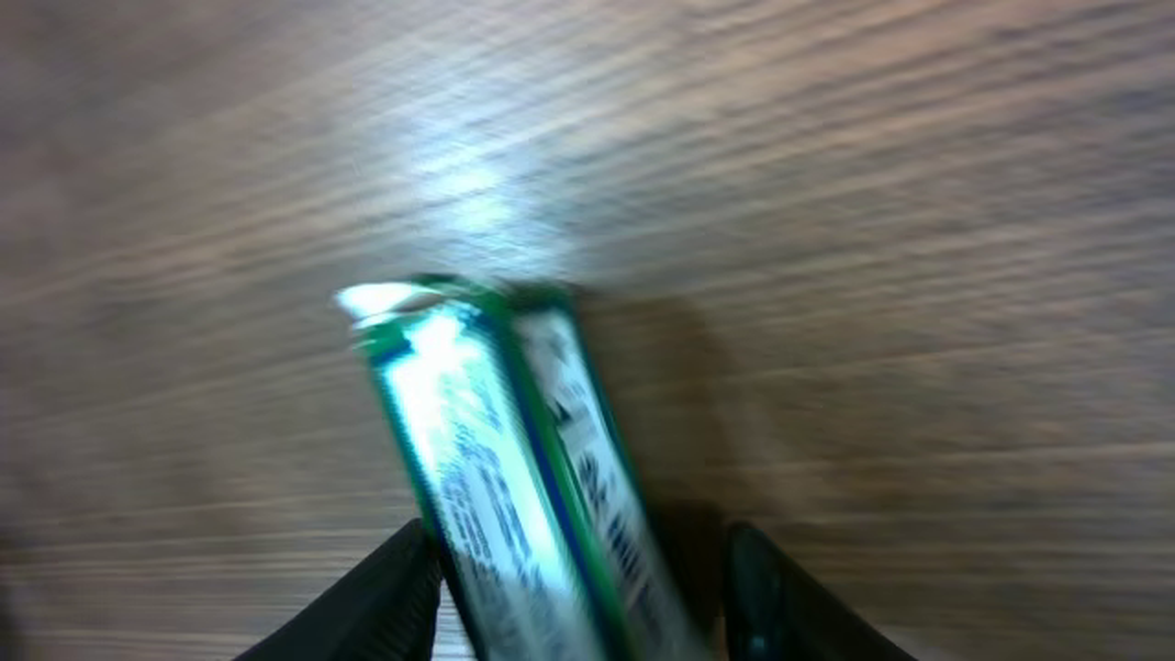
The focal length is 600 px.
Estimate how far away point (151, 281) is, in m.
0.151
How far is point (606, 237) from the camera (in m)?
0.103
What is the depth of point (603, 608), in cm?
7.9
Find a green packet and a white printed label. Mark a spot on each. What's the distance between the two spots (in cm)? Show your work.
Green packet: pixel (470, 346), depth ≈ 7.8 cm
White printed label: pixel (447, 382), depth ≈ 7.9 cm
Difference across the image ≈ 0.6 cm
Depth difference = 7.9 − 7.8 = 0.1 cm
Straight-line distance = √(difference across the image² + depth difference²) = √(0.6² + 0.1²) = 0.6 cm
